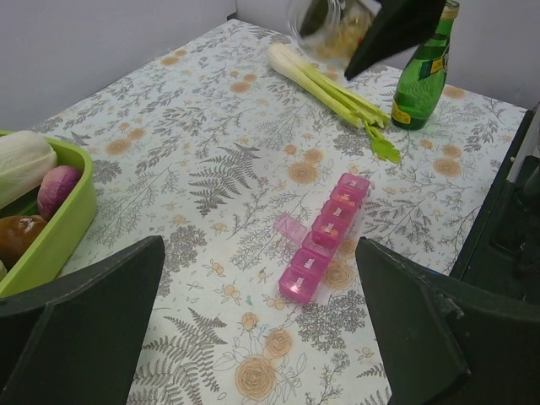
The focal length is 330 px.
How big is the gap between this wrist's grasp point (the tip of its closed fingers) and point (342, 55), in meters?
0.184

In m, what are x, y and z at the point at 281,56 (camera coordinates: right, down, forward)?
(0.036, -0.298, 0.657)

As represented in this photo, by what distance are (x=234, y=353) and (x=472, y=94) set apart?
2.056ft

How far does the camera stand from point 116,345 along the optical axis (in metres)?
0.103

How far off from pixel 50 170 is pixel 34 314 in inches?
17.12

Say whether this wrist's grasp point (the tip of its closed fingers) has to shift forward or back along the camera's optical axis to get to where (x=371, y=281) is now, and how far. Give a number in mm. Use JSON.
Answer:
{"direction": "back", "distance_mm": 19}

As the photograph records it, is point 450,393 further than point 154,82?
No

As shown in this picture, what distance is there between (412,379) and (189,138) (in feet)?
1.716

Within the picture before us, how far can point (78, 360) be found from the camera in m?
0.082

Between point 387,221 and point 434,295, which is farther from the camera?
point 387,221

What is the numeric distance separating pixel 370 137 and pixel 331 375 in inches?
14.73

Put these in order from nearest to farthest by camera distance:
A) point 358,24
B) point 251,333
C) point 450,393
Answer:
point 450,393 → point 358,24 → point 251,333

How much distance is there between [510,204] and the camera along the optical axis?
448 millimetres

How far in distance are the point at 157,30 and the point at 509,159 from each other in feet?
2.427

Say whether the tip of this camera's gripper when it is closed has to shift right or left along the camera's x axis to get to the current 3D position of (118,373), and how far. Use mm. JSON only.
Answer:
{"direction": "left", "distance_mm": 45}

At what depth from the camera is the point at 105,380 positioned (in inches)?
3.81

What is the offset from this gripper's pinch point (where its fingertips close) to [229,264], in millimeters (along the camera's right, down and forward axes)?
(-41, 55, 259)

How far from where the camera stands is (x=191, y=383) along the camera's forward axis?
32.5 cm

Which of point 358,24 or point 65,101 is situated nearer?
point 358,24

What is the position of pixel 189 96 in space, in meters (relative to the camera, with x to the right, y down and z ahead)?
(-0.144, -0.213, 0.645)

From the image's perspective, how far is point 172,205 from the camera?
47.2 centimetres

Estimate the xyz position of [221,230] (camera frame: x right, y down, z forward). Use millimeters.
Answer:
(-56, 33, 440)

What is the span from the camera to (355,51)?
0.820 ft

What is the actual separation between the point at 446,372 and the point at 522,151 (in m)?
0.586

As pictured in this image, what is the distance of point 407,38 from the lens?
0.831 feet

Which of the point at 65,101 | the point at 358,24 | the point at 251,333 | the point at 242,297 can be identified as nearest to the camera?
the point at 358,24

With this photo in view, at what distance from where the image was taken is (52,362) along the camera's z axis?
2.85 inches
